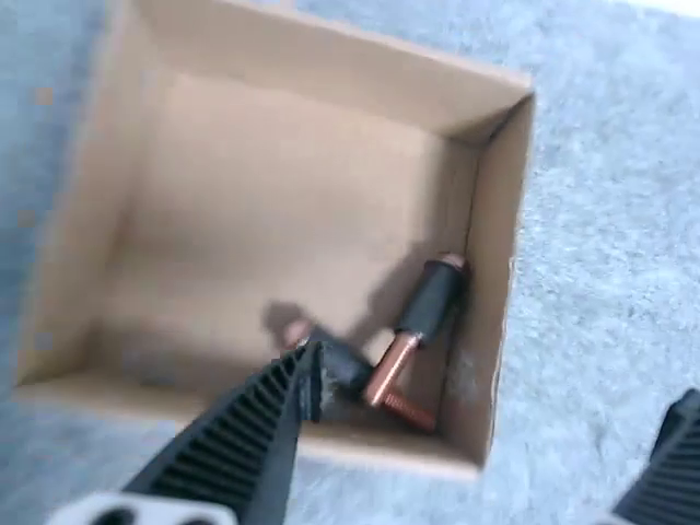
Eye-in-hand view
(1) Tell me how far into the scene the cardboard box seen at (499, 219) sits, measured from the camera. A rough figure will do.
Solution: About 0.20 metres
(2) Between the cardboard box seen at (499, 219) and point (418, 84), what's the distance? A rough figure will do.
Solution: About 0.06 metres
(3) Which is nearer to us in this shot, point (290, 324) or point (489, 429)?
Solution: Point (489, 429)
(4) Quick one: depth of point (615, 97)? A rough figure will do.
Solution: About 0.25 metres
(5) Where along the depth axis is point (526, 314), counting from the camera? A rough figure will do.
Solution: About 0.23 metres
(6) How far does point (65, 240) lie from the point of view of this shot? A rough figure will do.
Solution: About 0.17 metres
